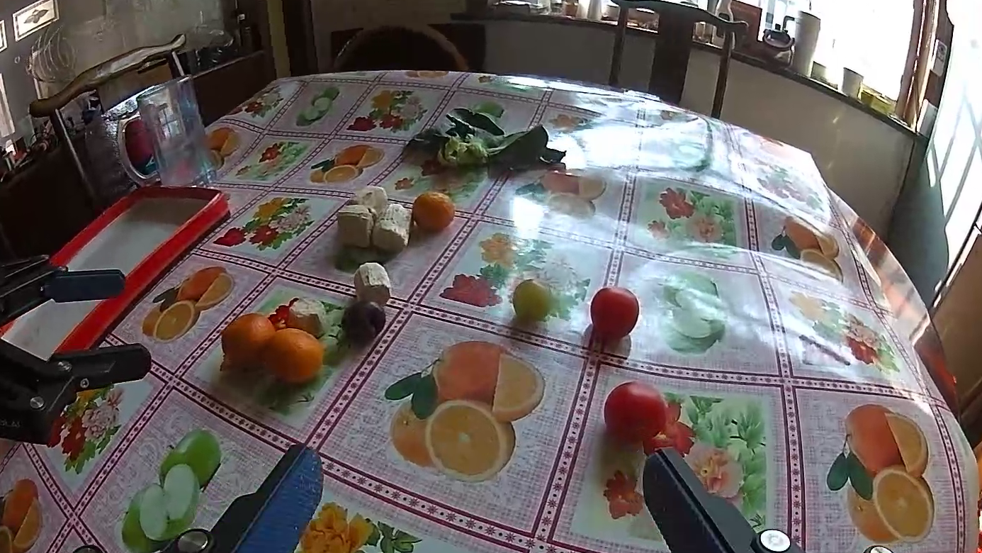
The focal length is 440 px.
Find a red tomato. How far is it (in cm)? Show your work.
Location: (632, 410)
Endpoints: (635, 381), (635, 442)
Size in pixels = 442 - 381 = 61 px
Physical size ≈ 3.0 cm
Depth = focal length * physical size / size in pixels = 440 * 3.0 / 61 = 21.6 cm
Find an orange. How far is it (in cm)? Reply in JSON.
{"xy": [293, 355], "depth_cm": 22.8}
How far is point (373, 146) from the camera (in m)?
0.485
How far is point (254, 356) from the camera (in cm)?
23.6
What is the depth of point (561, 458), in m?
0.210
